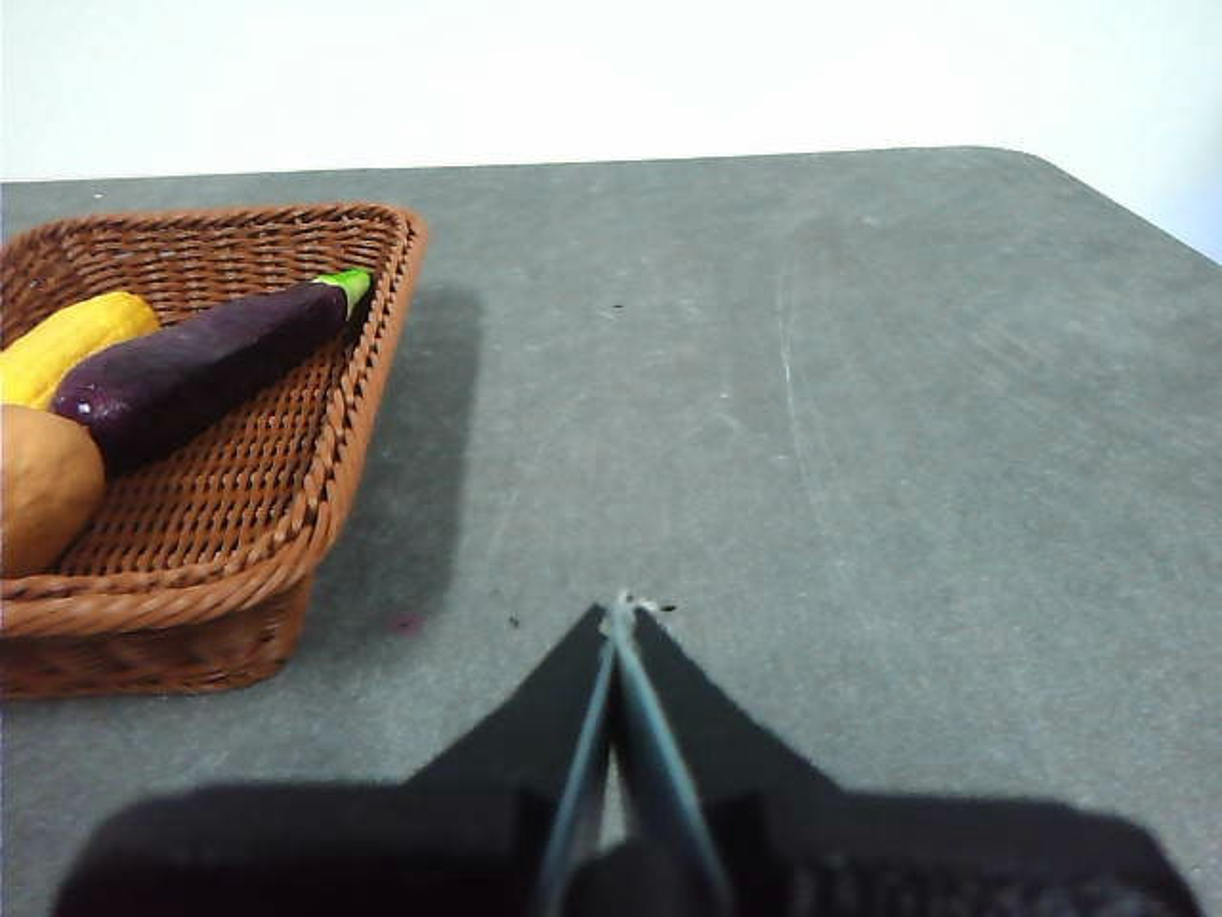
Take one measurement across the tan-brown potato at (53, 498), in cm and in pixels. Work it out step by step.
Real size ~ 4.7 cm
Edge pixels: (53, 415), (53, 564)
Apparent size = 564 - 415 = 149 px
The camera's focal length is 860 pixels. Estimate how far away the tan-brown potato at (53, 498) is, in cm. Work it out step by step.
Distance = focal length * real size / apparent size = 860 * 4.7 / 149 = 27.1 cm
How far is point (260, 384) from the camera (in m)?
0.37
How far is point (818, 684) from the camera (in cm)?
26.8
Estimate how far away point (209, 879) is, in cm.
5.3
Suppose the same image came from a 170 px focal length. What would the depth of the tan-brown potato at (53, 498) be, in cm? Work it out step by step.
Distance = focal length * real size / apparent size = 170 * 4.7 / 149 = 5.4 cm
